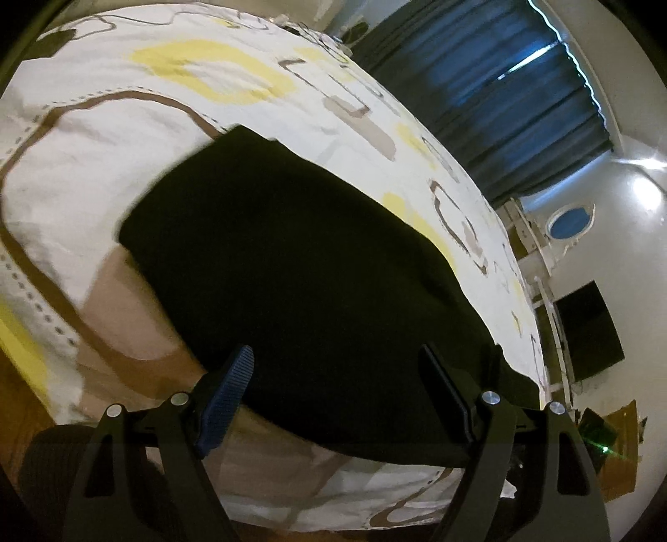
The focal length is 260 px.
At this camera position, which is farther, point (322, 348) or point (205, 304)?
point (322, 348)

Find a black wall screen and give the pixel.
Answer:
[590, 334]

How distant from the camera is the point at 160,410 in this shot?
0.192 ft

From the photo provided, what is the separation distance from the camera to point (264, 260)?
150mm

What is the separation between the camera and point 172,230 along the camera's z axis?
4.63 inches

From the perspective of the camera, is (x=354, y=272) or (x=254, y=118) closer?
(x=354, y=272)

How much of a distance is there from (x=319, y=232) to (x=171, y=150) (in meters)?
0.14

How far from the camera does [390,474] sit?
161mm

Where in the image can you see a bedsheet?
[104,138]

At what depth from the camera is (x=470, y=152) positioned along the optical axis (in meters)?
2.55

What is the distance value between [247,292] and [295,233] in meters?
0.06

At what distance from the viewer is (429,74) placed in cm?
202.4

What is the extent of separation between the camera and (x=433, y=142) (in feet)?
3.71

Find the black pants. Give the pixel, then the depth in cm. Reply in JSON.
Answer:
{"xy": [300, 267], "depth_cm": 16.4}

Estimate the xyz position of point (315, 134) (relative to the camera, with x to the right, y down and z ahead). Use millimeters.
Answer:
(-27, -201, 316)

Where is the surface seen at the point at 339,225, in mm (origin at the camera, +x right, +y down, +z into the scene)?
(3, -42, 200)

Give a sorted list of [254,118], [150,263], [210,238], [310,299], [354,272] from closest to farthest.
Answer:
[150,263], [210,238], [310,299], [354,272], [254,118]

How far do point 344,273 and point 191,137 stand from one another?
0.568 ft

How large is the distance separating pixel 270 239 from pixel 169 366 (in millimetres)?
97

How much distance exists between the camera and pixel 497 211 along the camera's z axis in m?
2.83
